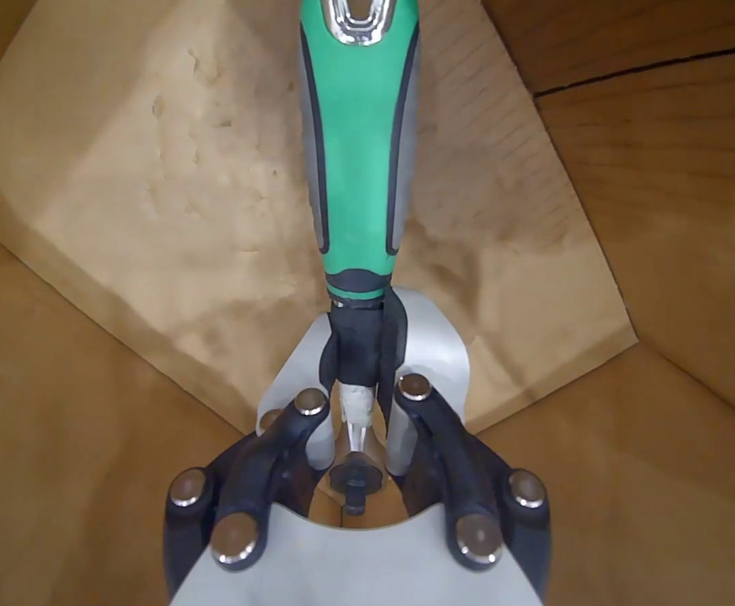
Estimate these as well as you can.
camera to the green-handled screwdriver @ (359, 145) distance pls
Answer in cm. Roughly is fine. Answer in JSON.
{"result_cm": 8}
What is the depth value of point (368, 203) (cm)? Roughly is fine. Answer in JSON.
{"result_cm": 9}
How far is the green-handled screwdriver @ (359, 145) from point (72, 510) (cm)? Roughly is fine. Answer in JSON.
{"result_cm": 16}
